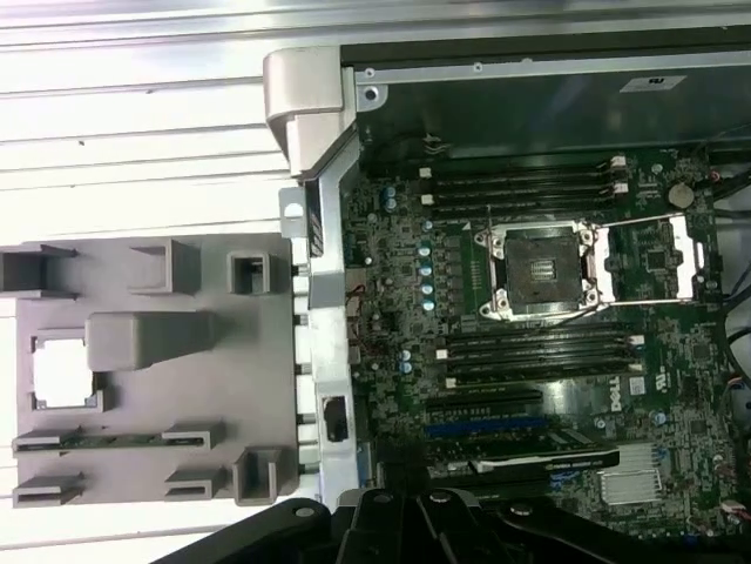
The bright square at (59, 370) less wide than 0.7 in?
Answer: nope
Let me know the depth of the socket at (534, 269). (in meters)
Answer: 0.358
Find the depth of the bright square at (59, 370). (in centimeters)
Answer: 34.9
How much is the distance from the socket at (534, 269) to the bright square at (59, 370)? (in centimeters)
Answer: 37.1
